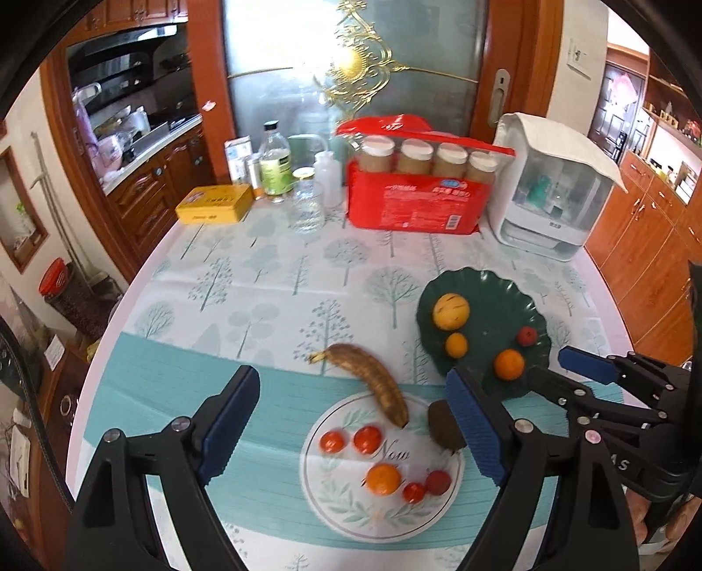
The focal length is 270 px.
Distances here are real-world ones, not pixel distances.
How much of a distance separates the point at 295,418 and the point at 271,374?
73 mm

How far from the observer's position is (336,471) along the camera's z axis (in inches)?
10.96

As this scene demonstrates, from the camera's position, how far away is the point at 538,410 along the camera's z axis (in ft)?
1.025

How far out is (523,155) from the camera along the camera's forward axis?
0.378 m

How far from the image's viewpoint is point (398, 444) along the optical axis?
0.985 ft

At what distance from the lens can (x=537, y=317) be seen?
1.282 ft

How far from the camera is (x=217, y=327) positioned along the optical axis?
1.311 ft

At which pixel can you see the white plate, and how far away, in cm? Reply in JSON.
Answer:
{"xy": [316, 505], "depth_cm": 24.9}

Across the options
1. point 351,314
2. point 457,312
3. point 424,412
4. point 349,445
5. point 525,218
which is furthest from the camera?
point 525,218

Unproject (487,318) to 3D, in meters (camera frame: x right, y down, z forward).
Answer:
(0.230, 0.035, 0.408)

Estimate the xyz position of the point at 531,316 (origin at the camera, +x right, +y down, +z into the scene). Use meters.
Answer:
(0.320, 0.033, 0.397)

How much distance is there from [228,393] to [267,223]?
53.7cm

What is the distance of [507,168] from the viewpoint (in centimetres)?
44.3

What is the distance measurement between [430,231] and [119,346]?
0.672m

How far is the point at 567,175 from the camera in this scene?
38.2 centimetres

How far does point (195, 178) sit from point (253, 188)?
1.391 metres

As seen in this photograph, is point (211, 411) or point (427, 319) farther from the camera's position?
point (427, 319)

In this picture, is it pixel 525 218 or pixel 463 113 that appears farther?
pixel 463 113
